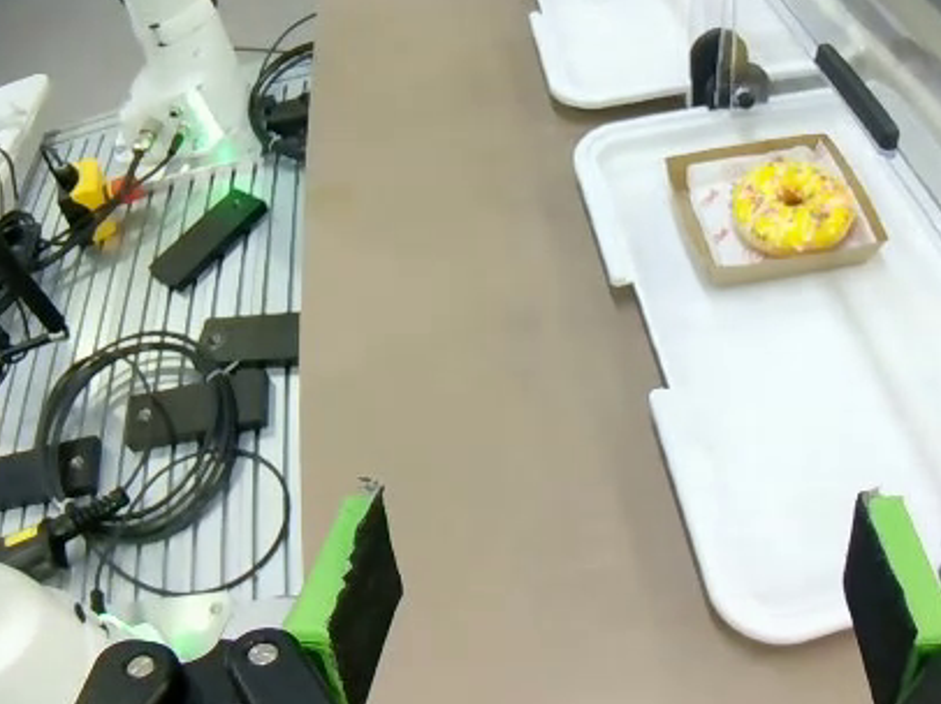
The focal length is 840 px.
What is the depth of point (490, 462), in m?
0.537
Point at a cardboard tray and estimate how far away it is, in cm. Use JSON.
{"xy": [854, 253], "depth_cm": 60.1}
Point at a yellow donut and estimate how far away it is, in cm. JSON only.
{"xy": [793, 211], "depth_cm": 61.9}
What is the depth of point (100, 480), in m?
0.704
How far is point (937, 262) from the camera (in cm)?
61.1
